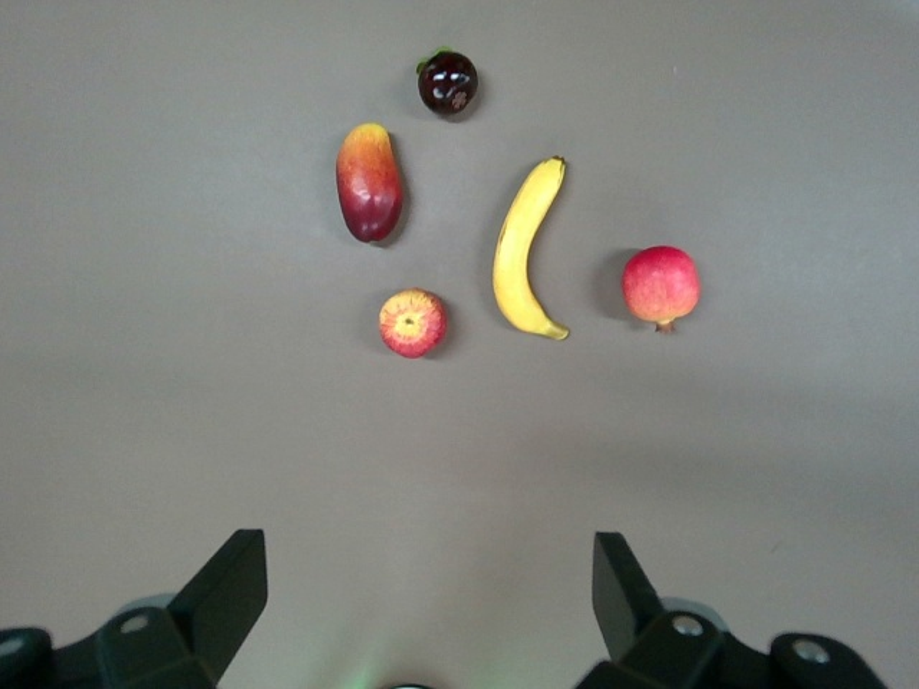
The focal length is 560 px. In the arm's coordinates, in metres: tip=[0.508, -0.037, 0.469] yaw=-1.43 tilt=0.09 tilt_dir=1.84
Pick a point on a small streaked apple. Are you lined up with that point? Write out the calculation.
Small streaked apple: at (412, 315)
Going straight down, the gripper lands at: (491, 363)
Offset right in the image ≈ -0.076 m
Offset up in the image ≈ 0.059 m
Image right, in the arm's axes = (cos(yaw), sin(yaw)) = (cos(-1.43), sin(-1.43)) = (0.140, -0.990)
Image up, in the arm's axes = (-sin(yaw), cos(yaw)) = (0.990, 0.140)
Move = offset right × image right + offset up × image up = -0.076 × (0.140, -0.990) + 0.059 × (0.990, 0.140) = (0.048, 0.084) m
Target = tip + move = (0.508, -0.037) + (0.048, 0.084) = (0.556, 0.047) m
Length of the move = √(0.048² + 0.084²) = 0.097 m
Lined up (within 0.02 m)? 0.097 ≥ 0.02, so no
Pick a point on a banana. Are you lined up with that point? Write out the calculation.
Banana: at (514, 297)
Going straight down, the gripper lands at: (491, 363)
Offset right in the image ≈ 0.028 m
Offset up in the image ≈ 0.074 m
Image right, in the arm's axes = (cos(yaw), sin(yaw)) = (cos(-1.43), sin(-1.43)) = (0.140, -0.990)
Image up, in the arm's axes = (-sin(yaw), cos(yaw)) = (0.990, 0.140)
Move = offset right × image right + offset up × image up = 0.028 × (0.140, -0.990) + 0.074 × (0.990, 0.140) = (0.077, -0.017) m
Target = tip + move = (0.508, -0.037) + (0.077, -0.017) = (0.585, -0.054) m
Length of the move = √(0.077² + (-0.017)²) = 0.079 m
Lined up (within 0.02 m)? 0.079 ≥ 0.02, so no
